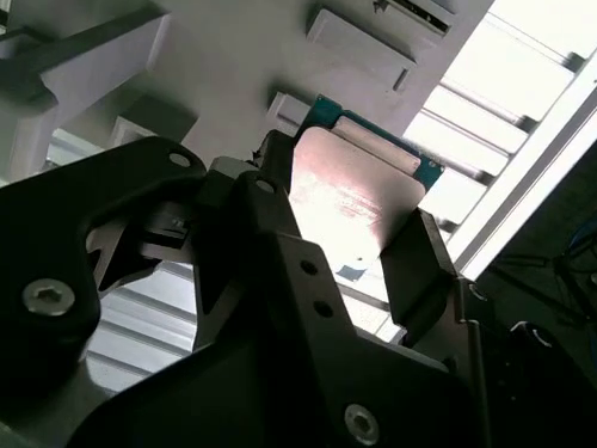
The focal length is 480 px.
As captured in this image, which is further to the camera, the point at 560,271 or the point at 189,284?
the point at 560,271

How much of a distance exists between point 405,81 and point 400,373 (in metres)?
0.20

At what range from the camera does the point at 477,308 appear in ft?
0.36

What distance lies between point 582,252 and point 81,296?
1.38 metres

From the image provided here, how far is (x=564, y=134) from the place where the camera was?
273 mm

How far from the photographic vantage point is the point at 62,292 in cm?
6.7

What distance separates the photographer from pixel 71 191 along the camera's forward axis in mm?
85

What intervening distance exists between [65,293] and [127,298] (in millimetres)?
314

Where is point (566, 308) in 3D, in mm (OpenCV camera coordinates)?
(607, 192, 1047)

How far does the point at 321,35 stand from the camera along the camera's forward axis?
235 millimetres

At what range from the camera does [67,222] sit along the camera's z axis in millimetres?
78

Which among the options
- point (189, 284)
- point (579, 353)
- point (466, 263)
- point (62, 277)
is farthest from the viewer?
point (579, 353)

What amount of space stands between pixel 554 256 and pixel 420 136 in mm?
1211

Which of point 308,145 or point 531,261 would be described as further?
point 531,261

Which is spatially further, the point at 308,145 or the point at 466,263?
the point at 466,263

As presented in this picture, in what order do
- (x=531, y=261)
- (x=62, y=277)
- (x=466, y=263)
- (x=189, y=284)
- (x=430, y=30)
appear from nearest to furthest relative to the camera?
1. (x=62, y=277)
2. (x=430, y=30)
3. (x=466, y=263)
4. (x=189, y=284)
5. (x=531, y=261)

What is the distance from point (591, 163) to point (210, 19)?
46.99 inches

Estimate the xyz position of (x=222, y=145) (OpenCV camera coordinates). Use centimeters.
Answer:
(-4.5, -4.7, 28.3)

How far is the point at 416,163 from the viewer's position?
0.14 m

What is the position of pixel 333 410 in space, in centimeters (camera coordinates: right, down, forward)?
(0.5, 2.4, 6.1)

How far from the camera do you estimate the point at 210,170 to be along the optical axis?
0.12m

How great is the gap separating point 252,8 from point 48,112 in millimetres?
139

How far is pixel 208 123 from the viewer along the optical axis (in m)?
0.28
